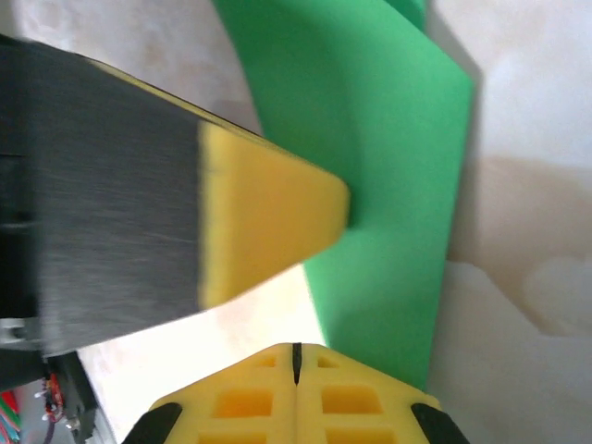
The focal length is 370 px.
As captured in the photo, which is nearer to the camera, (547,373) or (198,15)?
(547,373)

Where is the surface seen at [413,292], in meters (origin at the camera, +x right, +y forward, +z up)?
(0.028, 0.085, -0.016)

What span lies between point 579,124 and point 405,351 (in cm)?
5.9

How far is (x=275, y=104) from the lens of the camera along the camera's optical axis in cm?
10.9

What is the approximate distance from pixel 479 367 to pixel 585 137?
49 millimetres

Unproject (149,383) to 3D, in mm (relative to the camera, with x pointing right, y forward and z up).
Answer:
(-84, 207, -90)

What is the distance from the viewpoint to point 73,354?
12.22 inches

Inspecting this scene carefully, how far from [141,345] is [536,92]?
0.216 metres

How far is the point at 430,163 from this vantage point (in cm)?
7.8

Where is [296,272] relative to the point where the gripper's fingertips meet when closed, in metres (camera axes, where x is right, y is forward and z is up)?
(-0.001, 0.019, 0.021)

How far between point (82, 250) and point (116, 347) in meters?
0.205

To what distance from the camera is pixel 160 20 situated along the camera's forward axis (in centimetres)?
14.8

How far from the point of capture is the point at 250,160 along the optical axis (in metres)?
0.066

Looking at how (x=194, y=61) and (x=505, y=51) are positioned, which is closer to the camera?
(x=505, y=51)

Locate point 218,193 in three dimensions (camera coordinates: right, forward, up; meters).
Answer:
(-0.014, 0.065, 0.006)

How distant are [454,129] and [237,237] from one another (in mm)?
49

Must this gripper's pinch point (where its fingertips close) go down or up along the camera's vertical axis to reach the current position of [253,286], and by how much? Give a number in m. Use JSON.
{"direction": "up", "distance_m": 0.023}

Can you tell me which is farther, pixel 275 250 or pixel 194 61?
pixel 194 61

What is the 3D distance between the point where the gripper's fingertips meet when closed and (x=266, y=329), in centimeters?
3.4

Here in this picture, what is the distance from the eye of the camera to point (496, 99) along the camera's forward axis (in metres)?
0.068

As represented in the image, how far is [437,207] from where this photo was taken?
78mm

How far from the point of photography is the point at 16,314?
0.080 meters

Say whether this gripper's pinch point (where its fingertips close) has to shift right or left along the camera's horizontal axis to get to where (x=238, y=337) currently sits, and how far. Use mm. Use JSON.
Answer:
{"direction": "left", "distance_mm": 23}

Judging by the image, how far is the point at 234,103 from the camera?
12.2 cm

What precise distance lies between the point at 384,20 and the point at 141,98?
0.183 feet
